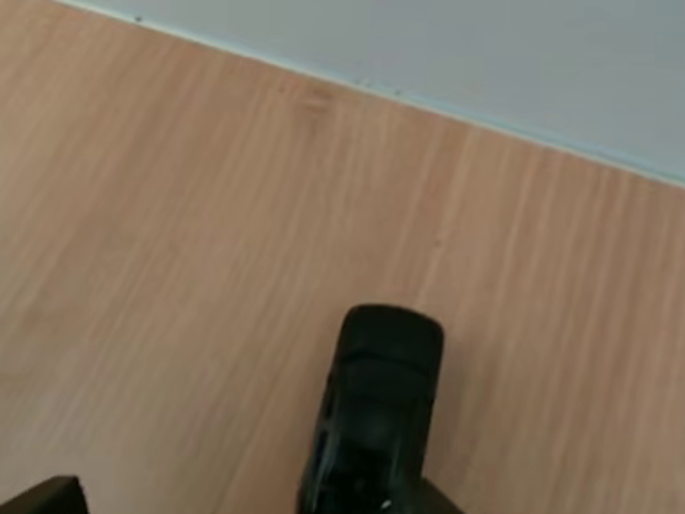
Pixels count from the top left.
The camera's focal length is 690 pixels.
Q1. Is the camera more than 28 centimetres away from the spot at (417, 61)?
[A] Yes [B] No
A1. [B] No

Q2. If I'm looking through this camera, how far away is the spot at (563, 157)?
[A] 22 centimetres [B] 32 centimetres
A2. [A] 22 centimetres

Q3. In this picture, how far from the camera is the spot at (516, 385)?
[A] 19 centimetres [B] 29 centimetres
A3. [A] 19 centimetres

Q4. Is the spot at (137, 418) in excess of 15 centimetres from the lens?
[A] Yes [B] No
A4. [A] Yes

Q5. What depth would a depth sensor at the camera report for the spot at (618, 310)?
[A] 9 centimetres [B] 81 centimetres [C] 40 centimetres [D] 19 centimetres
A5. [D] 19 centimetres

